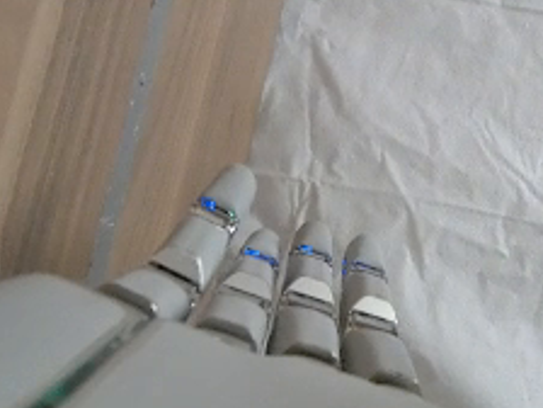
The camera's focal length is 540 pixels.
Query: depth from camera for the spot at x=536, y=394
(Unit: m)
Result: approximately 0.457 m
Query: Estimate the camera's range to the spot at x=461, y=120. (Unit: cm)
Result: approximately 49.6 cm
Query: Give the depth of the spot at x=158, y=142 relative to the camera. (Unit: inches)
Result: approximately 12.1 in
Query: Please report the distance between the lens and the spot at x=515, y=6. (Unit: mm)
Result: approximately 506 mm
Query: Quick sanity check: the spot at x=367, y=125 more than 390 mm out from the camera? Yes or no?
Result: yes
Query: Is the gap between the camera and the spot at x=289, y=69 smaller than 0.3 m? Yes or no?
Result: no
